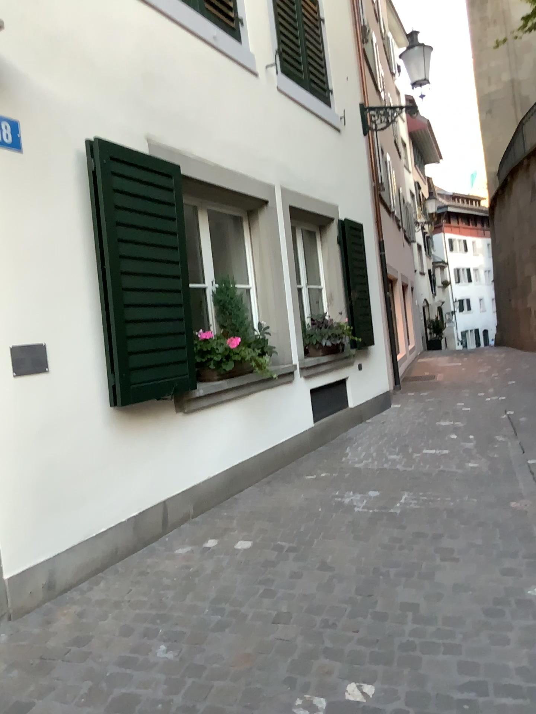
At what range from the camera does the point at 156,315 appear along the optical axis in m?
3.64

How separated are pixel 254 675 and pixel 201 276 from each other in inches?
126

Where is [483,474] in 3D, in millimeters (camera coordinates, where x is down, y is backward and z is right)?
(926, -4398, 1601)

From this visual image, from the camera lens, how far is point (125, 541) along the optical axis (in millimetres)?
3387

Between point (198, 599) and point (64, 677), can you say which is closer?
point (64, 677)

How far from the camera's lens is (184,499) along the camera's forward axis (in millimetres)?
3926

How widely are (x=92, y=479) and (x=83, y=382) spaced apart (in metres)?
0.54

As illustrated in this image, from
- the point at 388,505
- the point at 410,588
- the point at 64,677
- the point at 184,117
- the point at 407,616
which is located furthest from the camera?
the point at 184,117

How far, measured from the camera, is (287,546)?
3.32m

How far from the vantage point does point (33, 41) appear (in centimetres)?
308

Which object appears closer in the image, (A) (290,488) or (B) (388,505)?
(B) (388,505)

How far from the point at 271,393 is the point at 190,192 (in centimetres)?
175

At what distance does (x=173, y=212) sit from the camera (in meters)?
3.77

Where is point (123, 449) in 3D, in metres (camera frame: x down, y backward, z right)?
(0.58, -3.47, -0.84)

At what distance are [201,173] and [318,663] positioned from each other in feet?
11.2

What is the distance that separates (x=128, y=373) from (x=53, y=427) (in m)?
0.58

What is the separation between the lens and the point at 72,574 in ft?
9.94

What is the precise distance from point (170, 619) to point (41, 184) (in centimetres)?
220

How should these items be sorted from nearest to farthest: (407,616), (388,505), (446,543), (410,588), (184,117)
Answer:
1. (407,616)
2. (410,588)
3. (446,543)
4. (388,505)
5. (184,117)

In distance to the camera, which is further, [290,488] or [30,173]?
[290,488]

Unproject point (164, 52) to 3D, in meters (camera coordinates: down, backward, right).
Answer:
(-2.04, -4.08, -0.70)

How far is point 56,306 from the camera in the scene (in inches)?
121

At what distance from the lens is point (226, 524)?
148 inches
